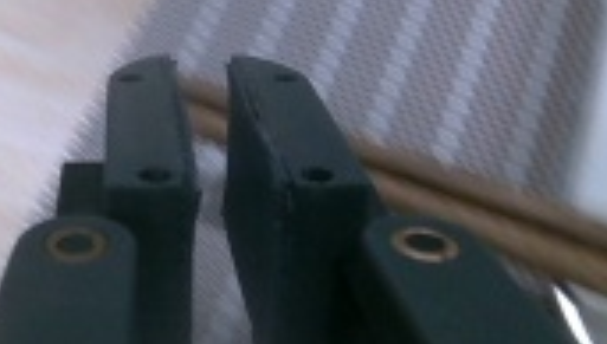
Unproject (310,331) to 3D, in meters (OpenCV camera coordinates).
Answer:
(0.000, 0.016, 0.081)

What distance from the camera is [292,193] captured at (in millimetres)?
77

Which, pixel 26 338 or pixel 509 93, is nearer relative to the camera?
pixel 26 338

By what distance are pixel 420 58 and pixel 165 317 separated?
0.094 metres

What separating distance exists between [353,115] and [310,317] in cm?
7.5

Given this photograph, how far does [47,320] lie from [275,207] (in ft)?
0.090

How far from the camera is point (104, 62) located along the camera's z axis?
14.8 centimetres

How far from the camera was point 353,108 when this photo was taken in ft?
0.499

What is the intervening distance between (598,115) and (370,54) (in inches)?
1.65

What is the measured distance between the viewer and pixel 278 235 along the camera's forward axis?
0.258 feet

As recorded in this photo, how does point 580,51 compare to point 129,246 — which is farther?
point 580,51

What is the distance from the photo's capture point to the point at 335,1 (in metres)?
0.161

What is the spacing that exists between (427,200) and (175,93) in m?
0.045

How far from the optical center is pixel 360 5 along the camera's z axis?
16.1cm

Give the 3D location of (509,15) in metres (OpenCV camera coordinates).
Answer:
(0.040, -0.032, 0.165)

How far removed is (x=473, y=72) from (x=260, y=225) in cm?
8.7

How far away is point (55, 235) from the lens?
69 millimetres

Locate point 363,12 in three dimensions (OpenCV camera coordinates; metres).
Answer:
(0.012, -0.033, 0.160)

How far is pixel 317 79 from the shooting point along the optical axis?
0.503 ft

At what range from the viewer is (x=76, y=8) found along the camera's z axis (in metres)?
0.152

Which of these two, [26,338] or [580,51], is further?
[580,51]
